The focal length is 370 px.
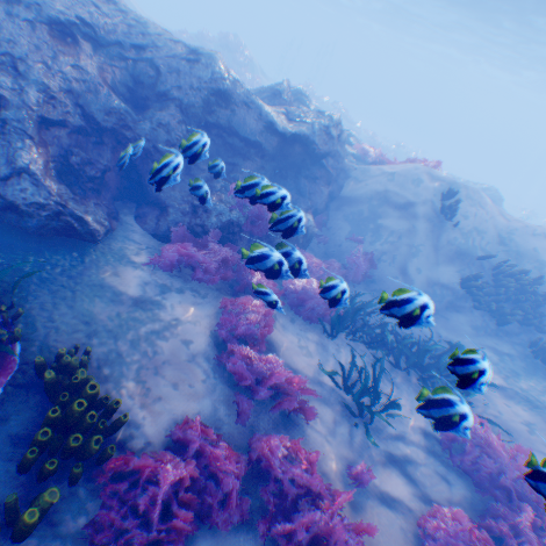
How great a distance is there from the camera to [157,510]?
4122 millimetres

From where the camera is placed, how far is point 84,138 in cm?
707

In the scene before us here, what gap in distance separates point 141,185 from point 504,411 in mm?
9719

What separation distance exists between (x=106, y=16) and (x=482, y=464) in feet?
39.5

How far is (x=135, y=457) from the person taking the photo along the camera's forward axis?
4.46 meters

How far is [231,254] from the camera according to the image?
24.8 ft

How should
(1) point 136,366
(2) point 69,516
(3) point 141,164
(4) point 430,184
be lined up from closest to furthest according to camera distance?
(2) point 69,516, (1) point 136,366, (3) point 141,164, (4) point 430,184

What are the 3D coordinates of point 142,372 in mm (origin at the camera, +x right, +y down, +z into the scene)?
(-1966, 1465, 5492)

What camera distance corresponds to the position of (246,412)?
574 cm

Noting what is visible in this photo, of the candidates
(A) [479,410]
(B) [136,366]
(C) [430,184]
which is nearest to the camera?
(B) [136,366]

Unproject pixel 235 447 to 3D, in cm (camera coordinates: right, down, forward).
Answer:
(-57, 250, 547)

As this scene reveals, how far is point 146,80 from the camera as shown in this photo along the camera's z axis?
828cm

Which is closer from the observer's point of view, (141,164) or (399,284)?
(141,164)

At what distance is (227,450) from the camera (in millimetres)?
5130

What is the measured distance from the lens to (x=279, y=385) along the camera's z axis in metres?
6.33

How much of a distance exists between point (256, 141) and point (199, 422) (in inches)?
290

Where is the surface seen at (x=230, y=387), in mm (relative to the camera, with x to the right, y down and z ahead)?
(-705, 1817, 6039)

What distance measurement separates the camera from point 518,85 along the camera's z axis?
56.1m

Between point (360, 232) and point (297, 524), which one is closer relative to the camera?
point (297, 524)

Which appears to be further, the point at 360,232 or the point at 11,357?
the point at 360,232

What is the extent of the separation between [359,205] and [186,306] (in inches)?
318

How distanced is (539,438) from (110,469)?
867 cm

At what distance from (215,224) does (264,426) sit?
13.1 ft
